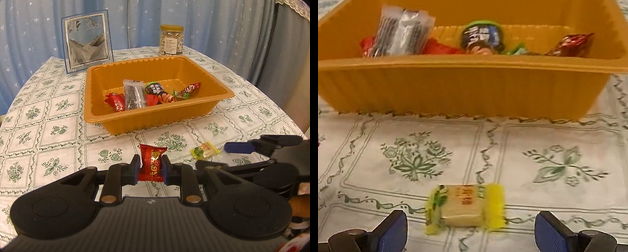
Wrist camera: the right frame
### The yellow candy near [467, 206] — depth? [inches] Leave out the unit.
7

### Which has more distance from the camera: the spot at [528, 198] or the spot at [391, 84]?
spot at [391, 84]

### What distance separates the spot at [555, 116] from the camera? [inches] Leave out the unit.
9

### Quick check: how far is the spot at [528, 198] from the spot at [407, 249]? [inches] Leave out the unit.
3

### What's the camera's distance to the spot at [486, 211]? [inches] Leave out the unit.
7

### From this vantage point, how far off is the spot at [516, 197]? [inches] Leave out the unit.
7

